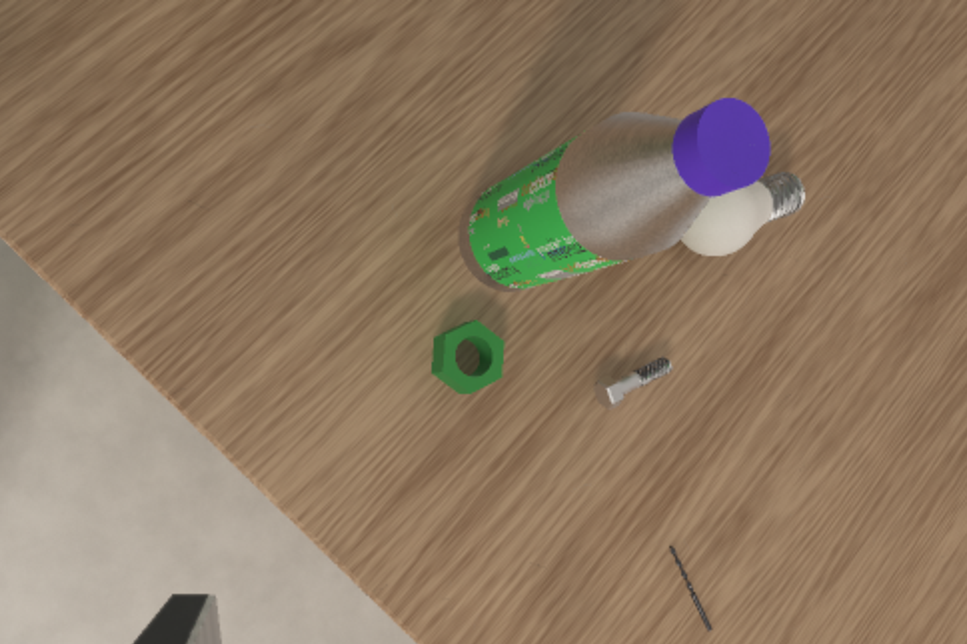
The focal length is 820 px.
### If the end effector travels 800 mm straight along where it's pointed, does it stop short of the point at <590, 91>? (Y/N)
N

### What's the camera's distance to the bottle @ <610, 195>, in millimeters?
302

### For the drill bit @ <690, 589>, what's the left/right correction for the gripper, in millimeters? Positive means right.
+112

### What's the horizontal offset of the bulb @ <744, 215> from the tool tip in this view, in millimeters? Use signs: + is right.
+132

